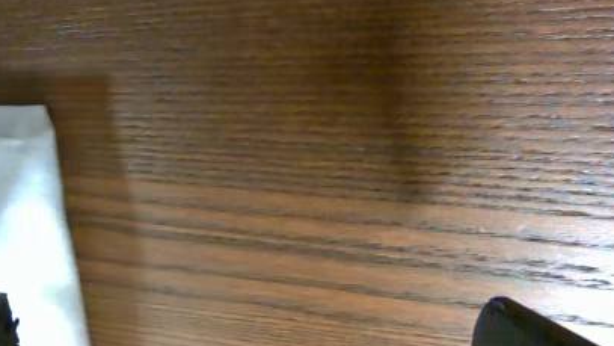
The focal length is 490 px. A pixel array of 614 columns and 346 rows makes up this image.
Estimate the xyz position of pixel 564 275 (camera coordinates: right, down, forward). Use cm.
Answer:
(6.0, 2.4, 12.4)

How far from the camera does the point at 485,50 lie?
108 millimetres

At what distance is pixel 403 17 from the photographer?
10.8 cm

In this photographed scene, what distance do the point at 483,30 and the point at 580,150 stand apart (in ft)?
0.109

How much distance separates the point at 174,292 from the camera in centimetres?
14.8

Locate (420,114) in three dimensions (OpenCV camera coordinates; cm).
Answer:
(2.5, -1.4, 11.5)

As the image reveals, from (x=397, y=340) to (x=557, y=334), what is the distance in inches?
2.44

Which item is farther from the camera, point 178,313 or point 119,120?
point 178,313

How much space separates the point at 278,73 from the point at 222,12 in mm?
20

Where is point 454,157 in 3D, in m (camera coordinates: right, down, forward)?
(0.033, -0.004, 0.118)

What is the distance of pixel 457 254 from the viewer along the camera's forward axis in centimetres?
12.7

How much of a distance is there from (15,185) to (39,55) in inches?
1.52

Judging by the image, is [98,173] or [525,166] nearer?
[525,166]

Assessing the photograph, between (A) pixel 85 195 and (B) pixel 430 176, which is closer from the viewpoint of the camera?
(B) pixel 430 176

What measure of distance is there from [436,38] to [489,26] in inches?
0.41

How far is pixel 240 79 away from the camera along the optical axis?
0.119 m

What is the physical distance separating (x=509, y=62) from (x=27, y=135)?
12.5 cm

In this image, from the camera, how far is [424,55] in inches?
4.33

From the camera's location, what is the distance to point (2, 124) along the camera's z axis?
0.430 feet

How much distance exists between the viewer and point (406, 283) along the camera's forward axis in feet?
0.434

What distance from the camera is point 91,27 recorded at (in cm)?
12.0
